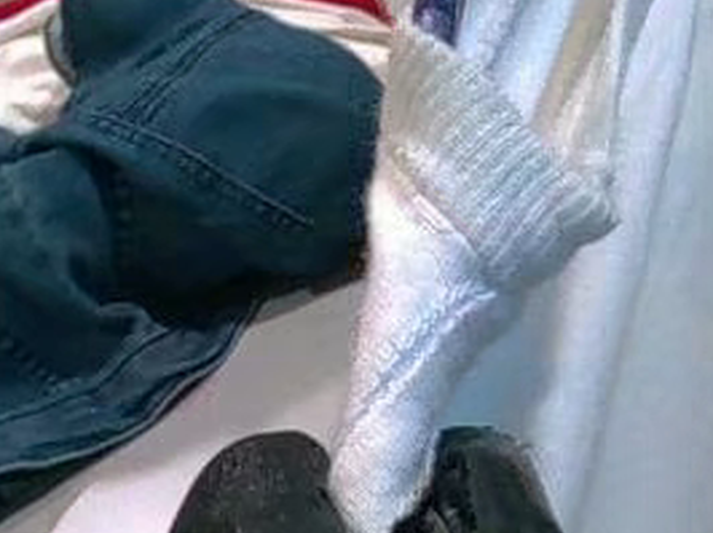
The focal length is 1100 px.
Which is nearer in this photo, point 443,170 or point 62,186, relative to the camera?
point 443,170

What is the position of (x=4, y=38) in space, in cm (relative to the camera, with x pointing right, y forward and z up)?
(-21.5, 65.8, 13.6)

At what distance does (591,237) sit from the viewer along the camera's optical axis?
0.085 metres

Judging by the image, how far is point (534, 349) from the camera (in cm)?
10.3

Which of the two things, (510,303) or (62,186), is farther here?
(62,186)

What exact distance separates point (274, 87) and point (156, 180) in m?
0.064

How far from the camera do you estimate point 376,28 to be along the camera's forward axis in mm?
586

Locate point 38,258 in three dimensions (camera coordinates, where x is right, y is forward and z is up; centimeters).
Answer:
(-12.9, 43.1, 0.3)

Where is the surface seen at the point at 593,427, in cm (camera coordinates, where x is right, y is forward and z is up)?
(2.4, 11.2, -1.7)

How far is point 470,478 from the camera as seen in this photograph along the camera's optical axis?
74 millimetres

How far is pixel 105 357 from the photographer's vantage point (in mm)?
440

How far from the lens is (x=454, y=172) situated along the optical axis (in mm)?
84

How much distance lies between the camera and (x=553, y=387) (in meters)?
0.105

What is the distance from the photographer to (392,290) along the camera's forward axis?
0.274ft

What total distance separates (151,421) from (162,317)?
0.060 meters

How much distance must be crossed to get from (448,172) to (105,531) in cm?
31.9

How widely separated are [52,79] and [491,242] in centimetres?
56.0

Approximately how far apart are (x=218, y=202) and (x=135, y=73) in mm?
69

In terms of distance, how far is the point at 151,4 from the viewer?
549 millimetres

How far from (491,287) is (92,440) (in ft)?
1.161
